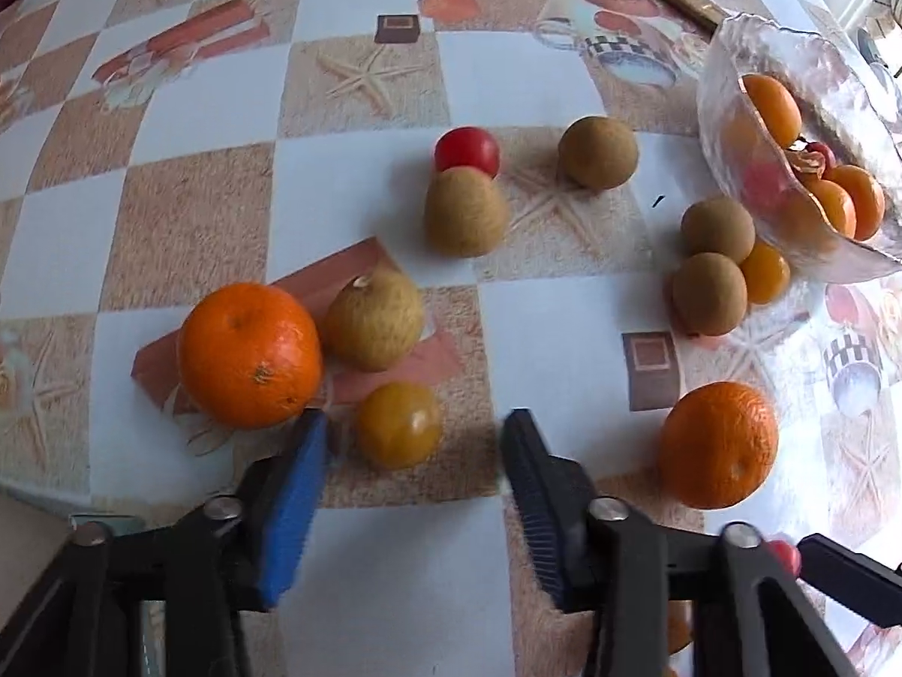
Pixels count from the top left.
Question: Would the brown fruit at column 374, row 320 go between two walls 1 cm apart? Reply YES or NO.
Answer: NO

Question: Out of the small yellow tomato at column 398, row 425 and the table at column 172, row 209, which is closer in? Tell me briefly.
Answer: The small yellow tomato is closer to the camera.

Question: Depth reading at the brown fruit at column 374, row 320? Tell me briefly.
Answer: Close to 11.3 cm.

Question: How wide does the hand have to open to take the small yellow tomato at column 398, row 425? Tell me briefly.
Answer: The small yellow tomato at column 398, row 425: about 2.2 cm.

